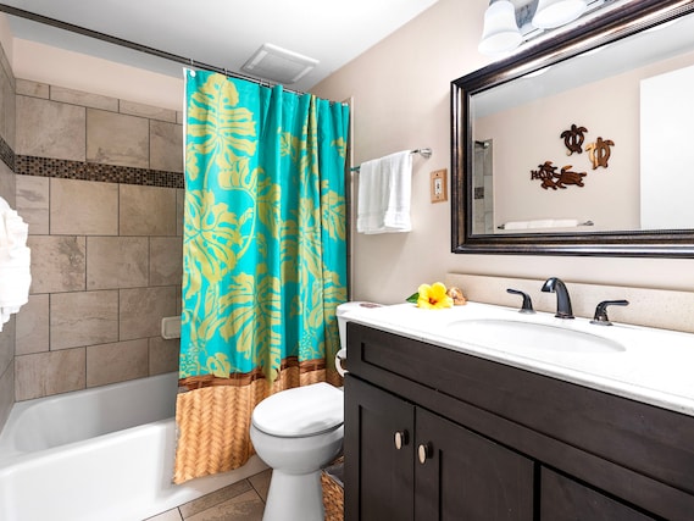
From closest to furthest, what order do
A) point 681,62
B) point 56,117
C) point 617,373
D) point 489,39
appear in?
1. point 617,373
2. point 681,62
3. point 489,39
4. point 56,117

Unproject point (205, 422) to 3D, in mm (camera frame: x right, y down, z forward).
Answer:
(-668, 764, 1705)

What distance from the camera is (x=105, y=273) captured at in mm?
2105

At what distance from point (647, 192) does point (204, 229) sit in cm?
166

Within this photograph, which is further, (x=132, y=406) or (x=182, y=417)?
(x=132, y=406)

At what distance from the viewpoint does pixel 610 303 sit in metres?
1.07

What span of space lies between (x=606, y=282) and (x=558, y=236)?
0.68 ft

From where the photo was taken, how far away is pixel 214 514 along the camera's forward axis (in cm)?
163

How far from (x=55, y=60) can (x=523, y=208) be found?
253 cm

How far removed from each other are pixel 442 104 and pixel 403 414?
1330mm

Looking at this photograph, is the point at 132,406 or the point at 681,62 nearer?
the point at 681,62

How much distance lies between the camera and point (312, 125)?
203 cm

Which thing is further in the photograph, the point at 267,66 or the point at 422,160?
the point at 267,66

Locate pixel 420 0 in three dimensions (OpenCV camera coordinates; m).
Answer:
(0.33, -1.18, 1.66)

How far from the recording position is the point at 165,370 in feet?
7.57

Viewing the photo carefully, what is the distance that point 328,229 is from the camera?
2118 mm

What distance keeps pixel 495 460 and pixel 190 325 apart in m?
1.36

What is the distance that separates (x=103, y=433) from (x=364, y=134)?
7.34 feet

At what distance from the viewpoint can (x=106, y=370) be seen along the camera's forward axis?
6.94 ft

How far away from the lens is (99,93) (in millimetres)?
2098

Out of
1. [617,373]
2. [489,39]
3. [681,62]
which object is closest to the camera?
[617,373]

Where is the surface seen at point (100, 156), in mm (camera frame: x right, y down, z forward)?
(-1431, -603, 2089)

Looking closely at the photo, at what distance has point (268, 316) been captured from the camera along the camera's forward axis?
1883mm
